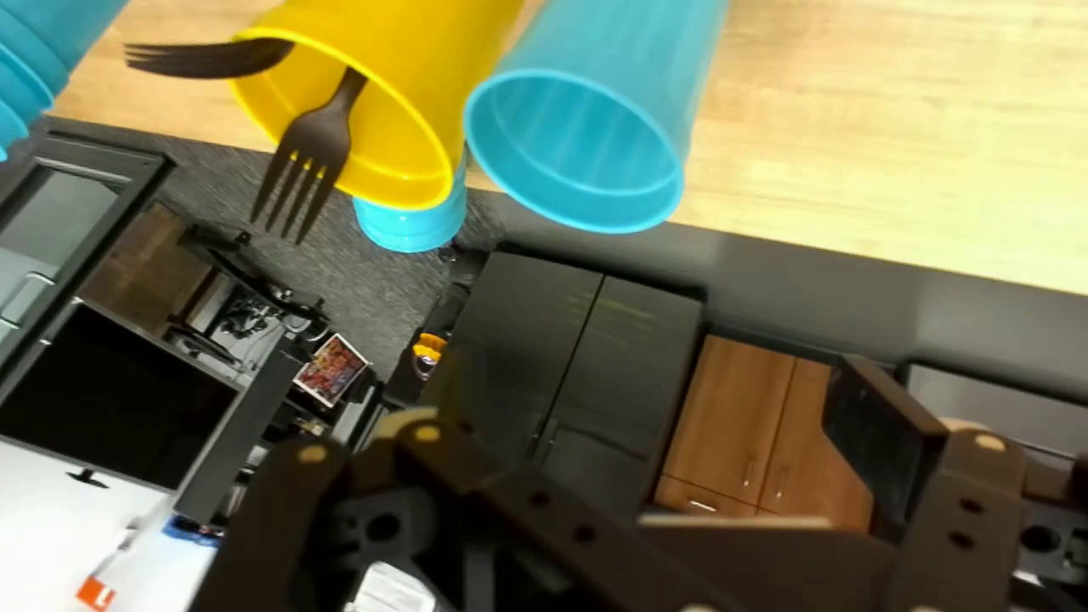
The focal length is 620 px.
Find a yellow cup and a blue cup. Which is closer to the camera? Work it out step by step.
Yellow cup: pixel (421, 45), depth ≈ 20.5 cm
Blue cup: pixel (583, 109), depth ≈ 24.9 cm
Comparison: 20.5 < 24.9
Closer: yellow cup
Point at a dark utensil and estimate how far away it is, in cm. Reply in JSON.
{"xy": [224, 60], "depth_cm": 20.3}
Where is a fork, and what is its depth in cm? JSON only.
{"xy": [315, 141], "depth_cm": 24.8}
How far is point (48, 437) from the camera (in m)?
3.041
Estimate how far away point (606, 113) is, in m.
0.250
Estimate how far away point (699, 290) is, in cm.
222.8
